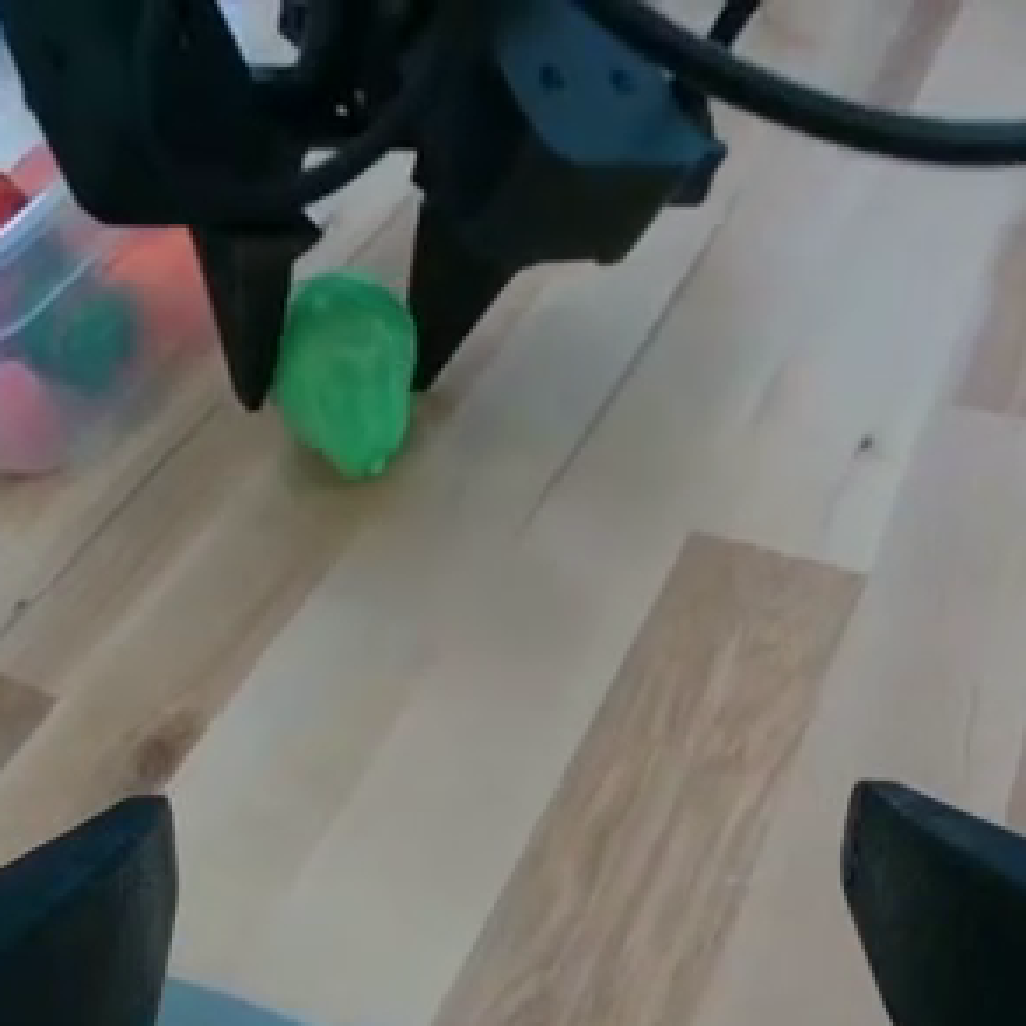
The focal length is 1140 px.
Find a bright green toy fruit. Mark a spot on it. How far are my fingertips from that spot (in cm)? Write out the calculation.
Where the fingertips would meet: at (505, 841), depth: about 11.0 cm
Bright green toy fruit: at (344, 344), depth: about 32.1 cm
Forward = object depth - fingertip depth = 32.1 - 11.0 = 21.1 cm
Right of the fingertips: about -2.6 cm
Down from the fingertips: about -10.3 cm
Distance = sqrt(forward^2 + right^2 + down^2) = sqrt(21.1^2 + (-2.6)^2 + (-10.3)^2) = 23.6 cm
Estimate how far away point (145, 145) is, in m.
0.24
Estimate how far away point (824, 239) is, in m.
0.40
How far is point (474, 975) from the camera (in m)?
0.24
